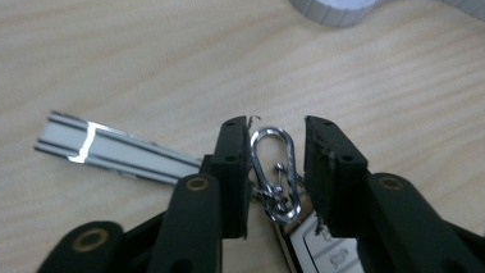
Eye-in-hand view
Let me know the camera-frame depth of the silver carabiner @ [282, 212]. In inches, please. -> approximately 4.6 in
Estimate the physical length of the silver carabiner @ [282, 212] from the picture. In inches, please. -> approximately 1.8 in
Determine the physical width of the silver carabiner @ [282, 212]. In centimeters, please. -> approximately 1.7 cm
